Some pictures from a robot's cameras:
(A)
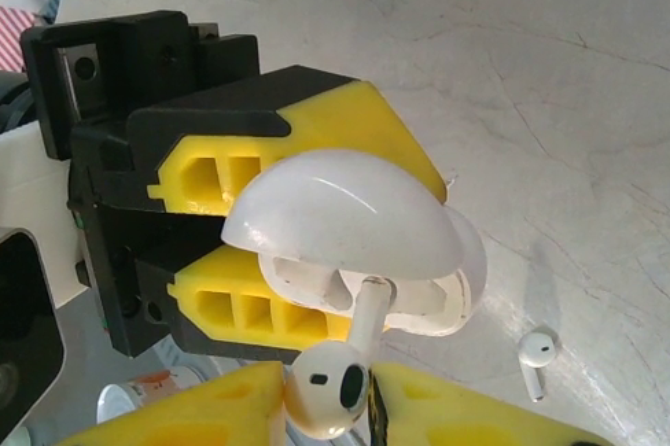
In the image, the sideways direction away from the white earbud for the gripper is left.
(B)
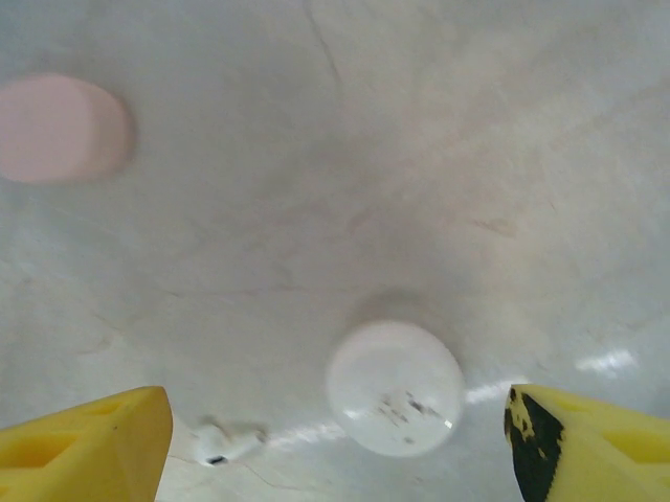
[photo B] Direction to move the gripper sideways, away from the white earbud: right.
